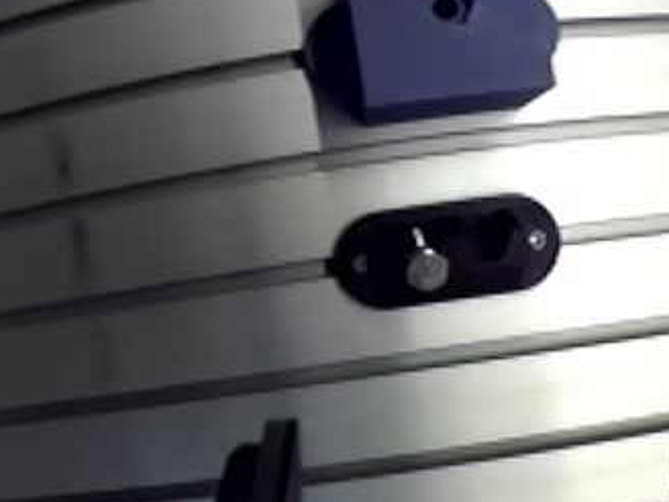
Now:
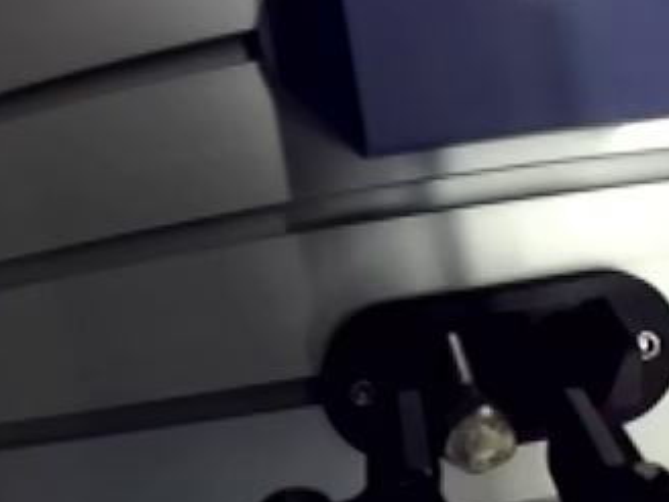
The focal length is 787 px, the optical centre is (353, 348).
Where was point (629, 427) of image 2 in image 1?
[533, 298]
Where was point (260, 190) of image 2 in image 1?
[301, 145]
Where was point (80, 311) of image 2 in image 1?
[186, 216]
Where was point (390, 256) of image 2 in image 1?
[381, 185]
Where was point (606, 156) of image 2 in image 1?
[515, 126]
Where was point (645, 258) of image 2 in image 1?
[540, 189]
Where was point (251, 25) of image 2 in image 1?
[300, 46]
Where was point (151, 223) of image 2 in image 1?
[235, 162]
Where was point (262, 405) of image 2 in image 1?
[299, 278]
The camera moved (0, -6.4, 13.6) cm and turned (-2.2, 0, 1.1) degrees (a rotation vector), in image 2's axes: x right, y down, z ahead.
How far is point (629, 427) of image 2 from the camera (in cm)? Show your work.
In image 1: (533, 298)
Lens distortion: too large to triangulate
Depth ≈ 22.8 cm
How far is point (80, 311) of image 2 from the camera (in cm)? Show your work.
In image 1: (186, 216)
Lens distortion: too large to triangulate
Depth ≈ 22.2 cm
